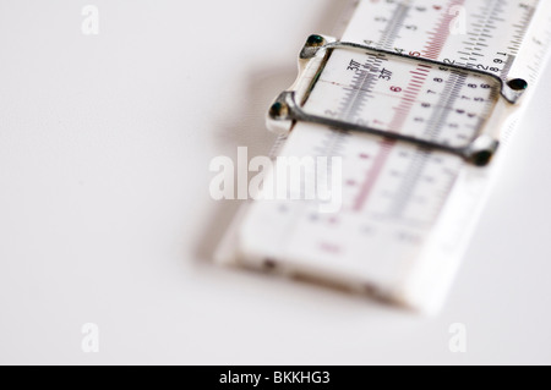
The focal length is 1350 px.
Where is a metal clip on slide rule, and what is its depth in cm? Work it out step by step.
Location: (317, 64)
Endpoints: (285, 91), (516, 103)
Size in the image = sqrt((516 - 285)^2 + (103 - 91)^2) = 231 px
Physical size ≈ 4.4 cm
Depth = focal length * physical size / size in the image = 1350 * 4.4 / 231 = 25.7 cm
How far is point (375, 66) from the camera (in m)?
0.265
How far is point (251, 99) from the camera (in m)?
0.274
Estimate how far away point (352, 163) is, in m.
0.246
